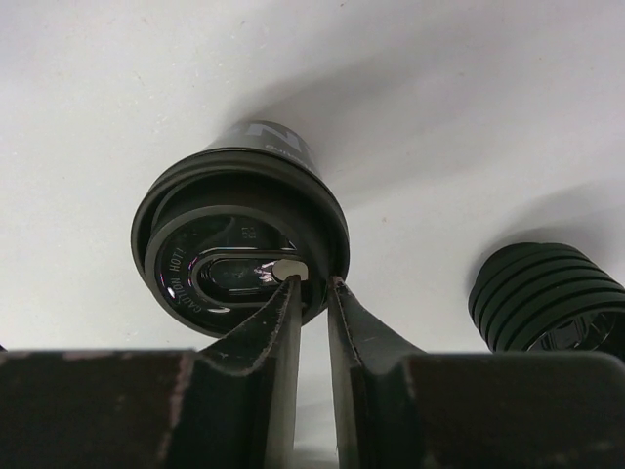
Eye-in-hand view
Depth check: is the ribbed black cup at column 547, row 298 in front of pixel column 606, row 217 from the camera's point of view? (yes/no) yes
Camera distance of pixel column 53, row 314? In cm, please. 30.2 centimetres
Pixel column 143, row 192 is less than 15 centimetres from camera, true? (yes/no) no
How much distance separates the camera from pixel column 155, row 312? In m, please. 0.303 metres
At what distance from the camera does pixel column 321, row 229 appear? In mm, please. 148 millimetres
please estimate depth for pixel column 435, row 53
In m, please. 0.209 metres
